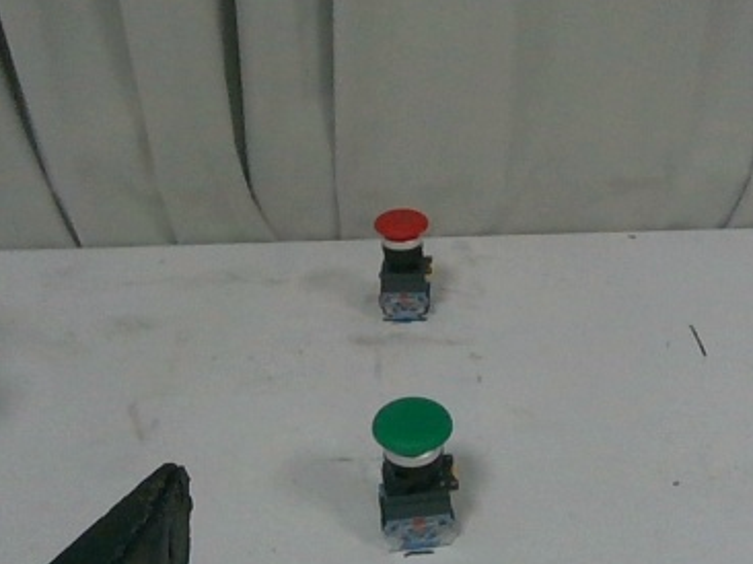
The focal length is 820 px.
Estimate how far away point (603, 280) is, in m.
0.651
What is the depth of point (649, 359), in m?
0.561
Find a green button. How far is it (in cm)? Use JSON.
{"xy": [410, 427], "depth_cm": 39.3}
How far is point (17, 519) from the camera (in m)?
0.452
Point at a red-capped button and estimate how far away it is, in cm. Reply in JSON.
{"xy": [400, 223], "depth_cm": 58.4}
